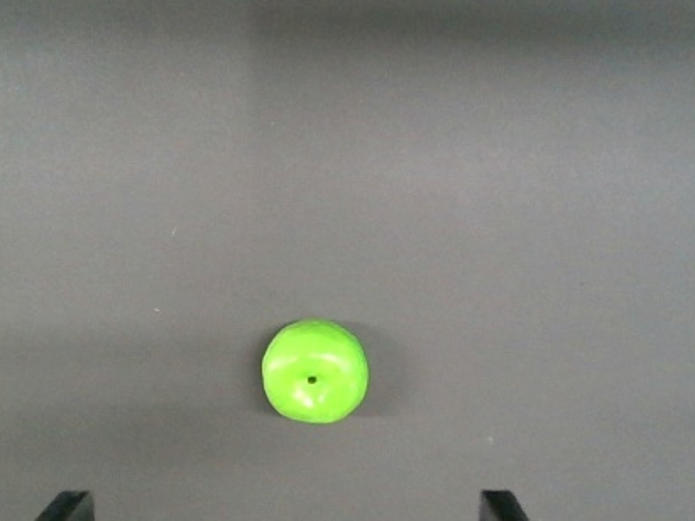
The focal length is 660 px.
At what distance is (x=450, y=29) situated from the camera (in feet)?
1.653

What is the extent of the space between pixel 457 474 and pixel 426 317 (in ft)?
0.452

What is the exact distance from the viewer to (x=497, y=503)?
0.141 metres

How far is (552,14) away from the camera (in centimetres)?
50.6

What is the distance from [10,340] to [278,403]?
0.233 meters

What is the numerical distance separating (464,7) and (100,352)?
393mm

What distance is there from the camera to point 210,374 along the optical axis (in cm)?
52.8

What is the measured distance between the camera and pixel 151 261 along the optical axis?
51.5 cm

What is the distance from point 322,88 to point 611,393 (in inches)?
13.36

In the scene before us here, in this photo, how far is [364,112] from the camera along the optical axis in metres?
0.509

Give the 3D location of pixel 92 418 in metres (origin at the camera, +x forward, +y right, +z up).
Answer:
(0.529, -0.212, -0.131)

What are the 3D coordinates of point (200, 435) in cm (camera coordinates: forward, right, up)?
(53.4, -12.3, -14.6)

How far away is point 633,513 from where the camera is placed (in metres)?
0.557

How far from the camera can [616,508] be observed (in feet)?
1.824

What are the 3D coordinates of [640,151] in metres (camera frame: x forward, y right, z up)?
(0.520, 0.227, 0.084)

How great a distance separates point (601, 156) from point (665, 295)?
4.90 inches

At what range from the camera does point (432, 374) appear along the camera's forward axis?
536mm

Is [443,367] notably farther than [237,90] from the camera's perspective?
Yes

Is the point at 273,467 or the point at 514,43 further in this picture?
the point at 273,467

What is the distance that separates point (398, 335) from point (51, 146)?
31.1cm
